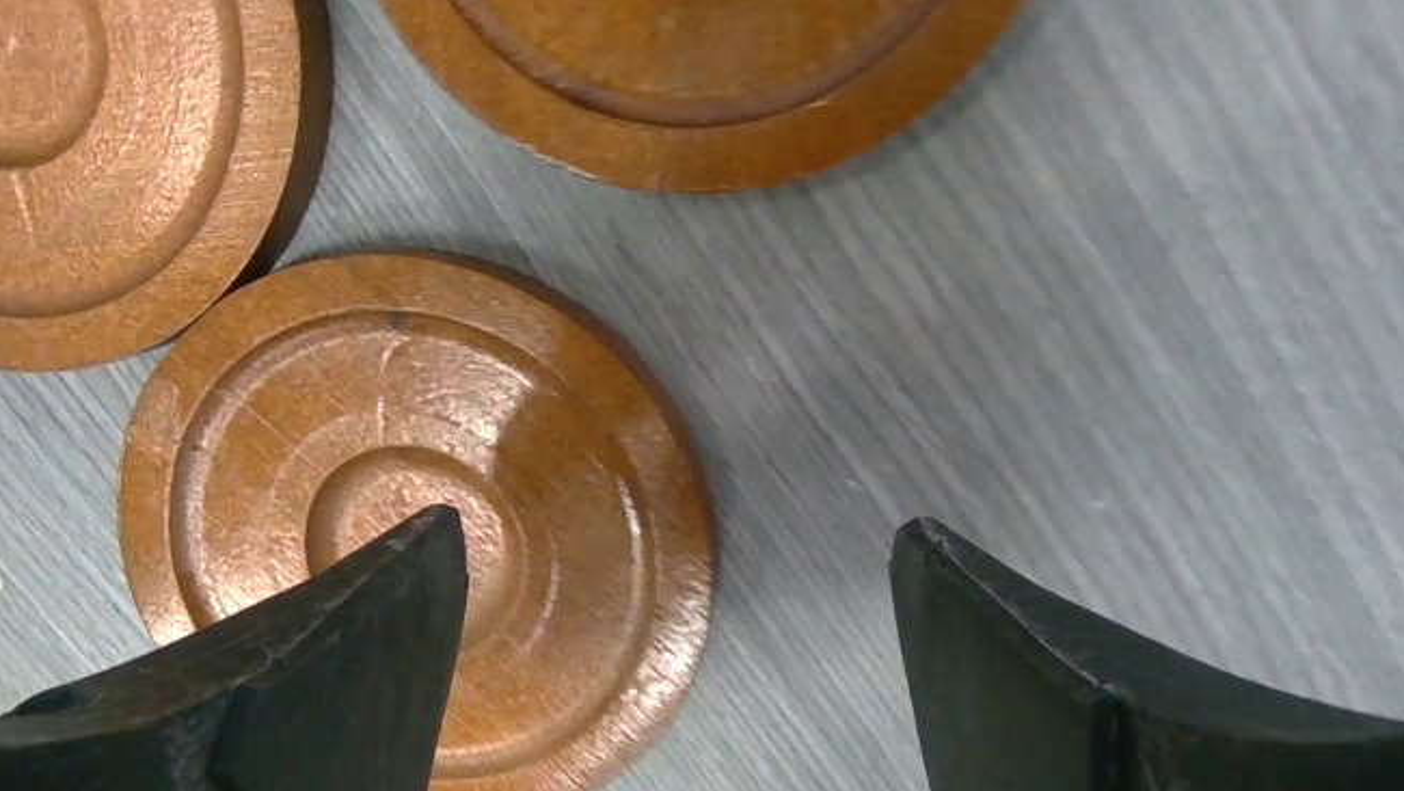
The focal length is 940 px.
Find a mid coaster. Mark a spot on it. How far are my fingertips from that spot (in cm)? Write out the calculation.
Where the fingertips would meet: pixel (676, 538), depth: about 14.9 cm
Mid coaster: pixel (392, 385), depth: about 16.0 cm
Ahead = object depth - fingertip depth = 16.0 - 14.9 = 1.1 cm
Right of the fingertips: about -4.9 cm
Down from the fingertips: about -2.5 cm
Total distance = sqrt(ahead^2 + right^2 + down^2) = sqrt(1.1^2 + (-4.9)^2 + (-2.5)^2) = 5.6 cm
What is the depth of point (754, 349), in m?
0.160
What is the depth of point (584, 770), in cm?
17.5
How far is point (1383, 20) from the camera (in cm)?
13.7
